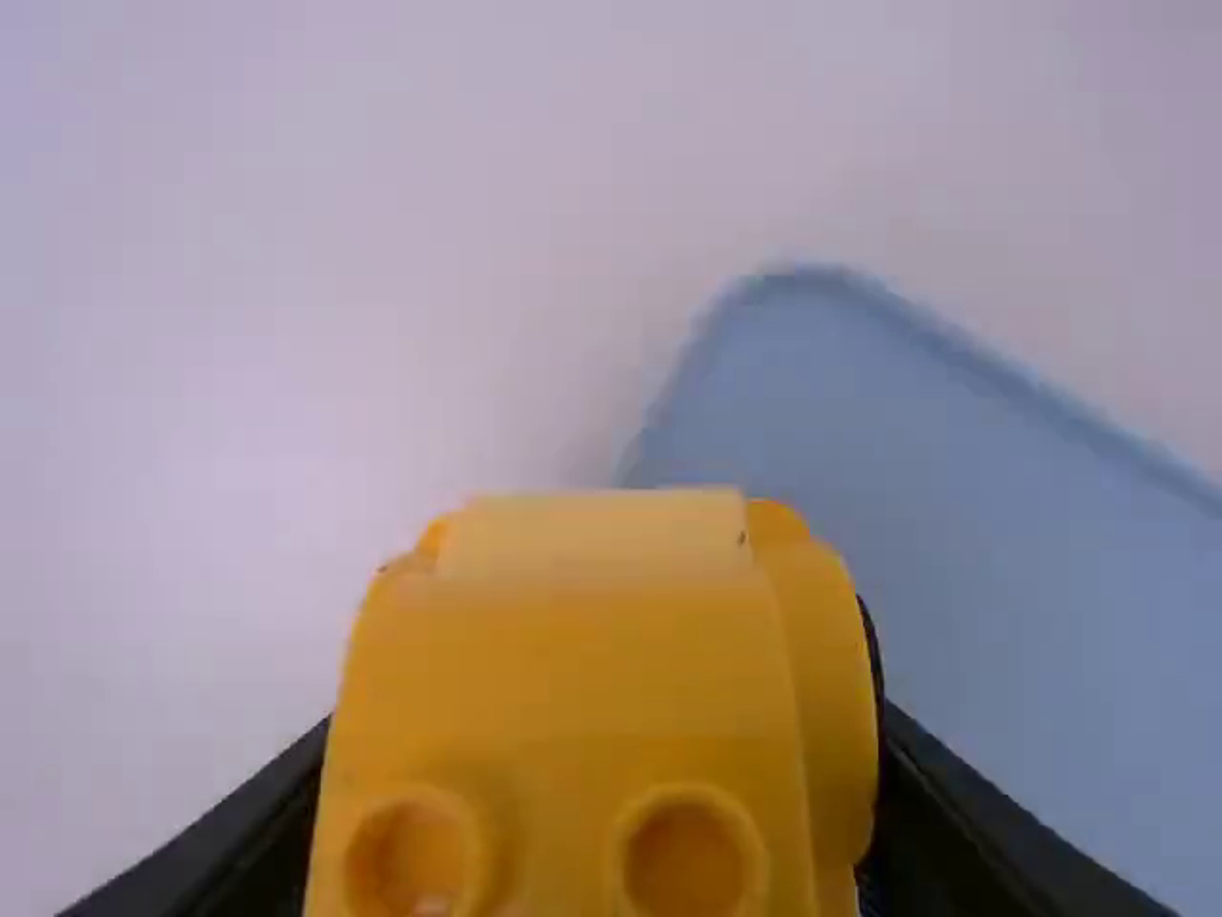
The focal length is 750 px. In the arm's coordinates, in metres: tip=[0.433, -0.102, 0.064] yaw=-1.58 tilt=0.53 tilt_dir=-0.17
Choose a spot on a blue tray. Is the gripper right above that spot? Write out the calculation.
Blue tray: pixel (993, 556)
Going straight down, the gripper lands at: (618, 741)
Offset right in the image ≈ 0.113 m
Offset up in the image ≈ 0.016 m
Image right, in the arm's axes = (cos(yaw), sin(yaw)) = (cos(-1.58), sin(-1.58)) = (-0.009, -1.000)
Image up, in the arm's axes = (-sin(yaw), cos(yaw)) = (1.000, -0.009)
Move = offset right × image right + offset up × image up = 0.113 × (-0.009, -1.000) + 0.016 × (1.000, -0.009) = (0.015, -0.113) m
New position = tip + move = (0.433, -0.102) + (0.015, -0.113) = (0.448, -0.215) m
Distance to move = √(0.015² + (-0.113)²) = 0.114 m
Lined up (within 0.02 m)? 0.114 ≥ 0.02, so no
